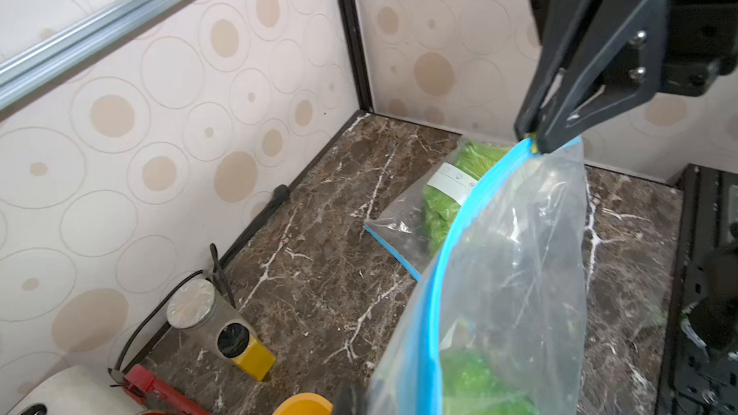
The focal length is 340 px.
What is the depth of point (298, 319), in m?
0.59
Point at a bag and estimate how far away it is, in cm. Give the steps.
Location: (411, 226)
Endpoints: (390, 252), (470, 138)
Span in pixels = √((470 − 390)² + (252 − 138)²) = 139 px
True span ≈ 24.8 cm
Depth = focal length × true span ÷ span in pixels = 340 × 24.8 ÷ 139 = 60.7 cm
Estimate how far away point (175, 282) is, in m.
0.67
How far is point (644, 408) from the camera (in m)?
0.42
